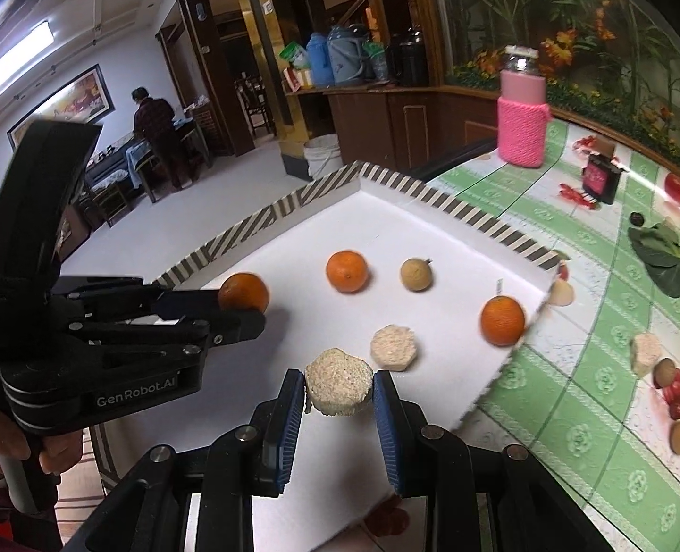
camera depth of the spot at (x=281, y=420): 0.078 metres
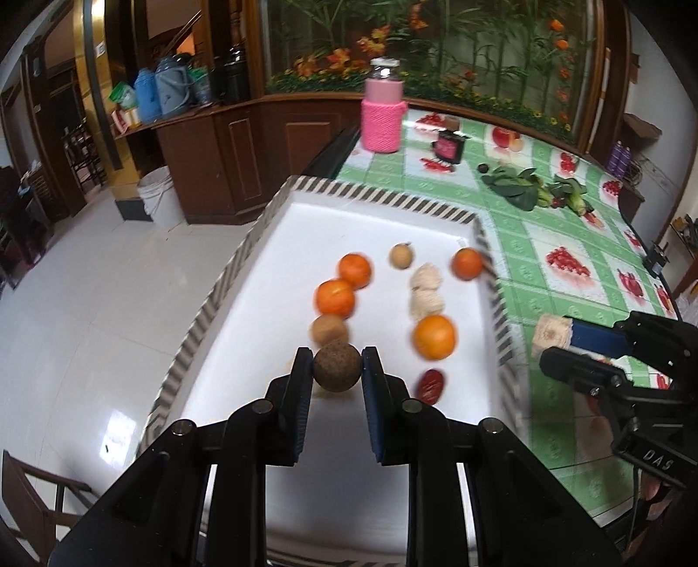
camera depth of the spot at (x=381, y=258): 0.264 metres
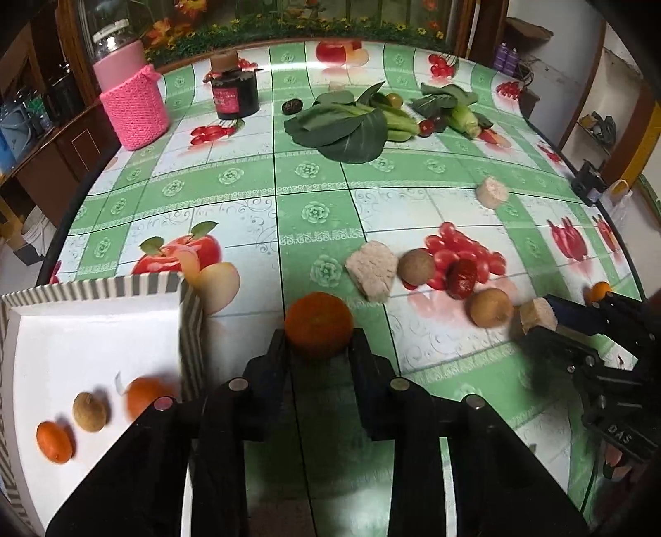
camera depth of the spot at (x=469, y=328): 0.139 metres
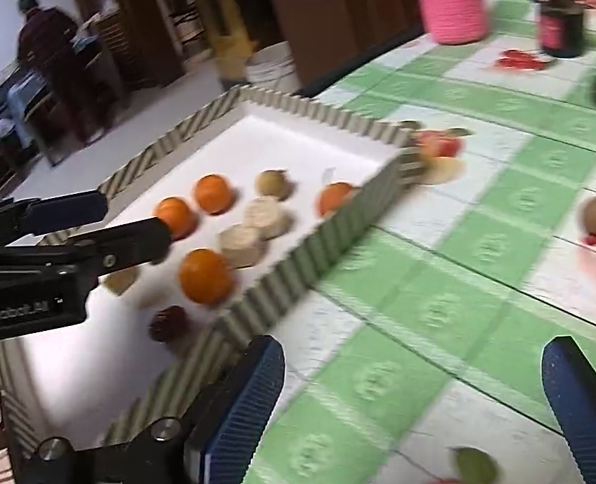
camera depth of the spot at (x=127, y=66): 3.675 metres
